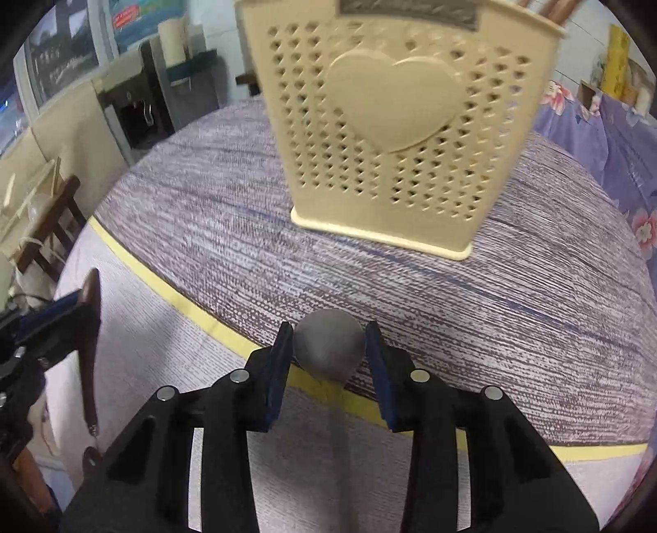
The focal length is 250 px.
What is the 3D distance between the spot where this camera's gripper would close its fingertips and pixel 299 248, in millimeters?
66

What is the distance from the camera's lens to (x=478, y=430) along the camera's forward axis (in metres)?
0.053

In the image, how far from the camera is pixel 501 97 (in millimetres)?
67

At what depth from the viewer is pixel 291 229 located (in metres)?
0.180

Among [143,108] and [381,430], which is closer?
[381,430]

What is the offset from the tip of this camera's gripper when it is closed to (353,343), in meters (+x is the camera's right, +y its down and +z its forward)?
(0.011, 0.003, -0.009)

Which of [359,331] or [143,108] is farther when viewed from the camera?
[143,108]

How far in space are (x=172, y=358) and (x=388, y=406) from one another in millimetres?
130

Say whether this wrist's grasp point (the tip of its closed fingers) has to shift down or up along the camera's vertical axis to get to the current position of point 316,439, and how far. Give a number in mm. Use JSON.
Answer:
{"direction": "down", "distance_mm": 49}

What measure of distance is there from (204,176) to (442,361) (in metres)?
0.270

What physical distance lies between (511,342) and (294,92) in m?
0.183

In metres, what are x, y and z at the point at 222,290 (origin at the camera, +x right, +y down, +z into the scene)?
(-0.069, 0.017, 0.154)

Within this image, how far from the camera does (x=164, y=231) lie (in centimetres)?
19.2

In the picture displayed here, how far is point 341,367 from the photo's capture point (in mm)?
116

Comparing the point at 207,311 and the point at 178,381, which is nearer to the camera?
the point at 178,381

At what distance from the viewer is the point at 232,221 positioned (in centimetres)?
19.0

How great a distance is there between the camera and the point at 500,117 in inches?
2.94

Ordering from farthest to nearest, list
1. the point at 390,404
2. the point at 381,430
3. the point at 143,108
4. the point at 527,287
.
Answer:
the point at 143,108 → the point at 527,287 → the point at 381,430 → the point at 390,404

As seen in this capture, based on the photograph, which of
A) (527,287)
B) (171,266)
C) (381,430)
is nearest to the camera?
(381,430)

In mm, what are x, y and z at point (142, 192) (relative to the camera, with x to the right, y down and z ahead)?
(-228, -89, 237)

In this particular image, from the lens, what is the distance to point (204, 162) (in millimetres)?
254

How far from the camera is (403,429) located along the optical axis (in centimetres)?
6.4

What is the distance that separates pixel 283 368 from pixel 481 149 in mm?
130

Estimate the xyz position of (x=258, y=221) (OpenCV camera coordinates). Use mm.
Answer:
(-55, -33, 187)

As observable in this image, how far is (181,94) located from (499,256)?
0.948 m

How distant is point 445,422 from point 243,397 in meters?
0.062

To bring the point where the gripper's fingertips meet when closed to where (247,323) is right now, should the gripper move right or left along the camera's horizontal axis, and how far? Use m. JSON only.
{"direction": "left", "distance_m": 0.049}
